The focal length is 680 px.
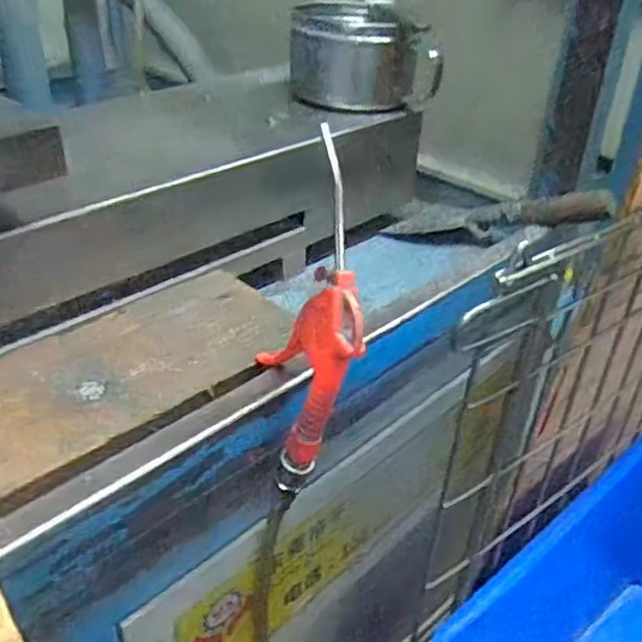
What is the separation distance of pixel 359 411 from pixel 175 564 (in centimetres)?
18.2

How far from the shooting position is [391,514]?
26.40 inches

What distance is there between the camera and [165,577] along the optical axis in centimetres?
46.1

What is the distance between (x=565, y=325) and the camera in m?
0.560

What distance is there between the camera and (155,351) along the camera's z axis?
0.500 meters

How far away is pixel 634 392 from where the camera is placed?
703 mm

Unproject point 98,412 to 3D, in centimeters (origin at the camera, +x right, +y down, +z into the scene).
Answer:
(-14.5, 6.0, 44.5)

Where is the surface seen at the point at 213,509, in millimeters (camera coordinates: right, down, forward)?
(-74, 131, 474)

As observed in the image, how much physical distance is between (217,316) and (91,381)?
117mm

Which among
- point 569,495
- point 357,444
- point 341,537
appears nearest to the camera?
point 357,444

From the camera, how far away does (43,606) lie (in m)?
0.379

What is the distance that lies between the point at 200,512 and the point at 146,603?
0.226 feet

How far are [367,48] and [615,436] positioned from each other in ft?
1.560

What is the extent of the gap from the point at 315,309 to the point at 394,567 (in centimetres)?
50.6

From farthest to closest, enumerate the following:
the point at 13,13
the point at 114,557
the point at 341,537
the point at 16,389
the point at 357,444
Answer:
the point at 13,13
the point at 341,537
the point at 357,444
the point at 16,389
the point at 114,557

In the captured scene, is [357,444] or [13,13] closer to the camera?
[357,444]

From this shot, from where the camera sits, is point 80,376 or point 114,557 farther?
point 80,376

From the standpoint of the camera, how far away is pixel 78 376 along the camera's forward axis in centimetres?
47.0

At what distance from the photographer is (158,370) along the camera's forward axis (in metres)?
0.483

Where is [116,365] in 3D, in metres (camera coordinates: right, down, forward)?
(-0.144, 0.032, 0.484)

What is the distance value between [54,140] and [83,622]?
11.64 inches

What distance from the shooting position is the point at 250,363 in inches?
19.61

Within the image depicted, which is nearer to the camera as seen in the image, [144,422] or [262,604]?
[144,422]
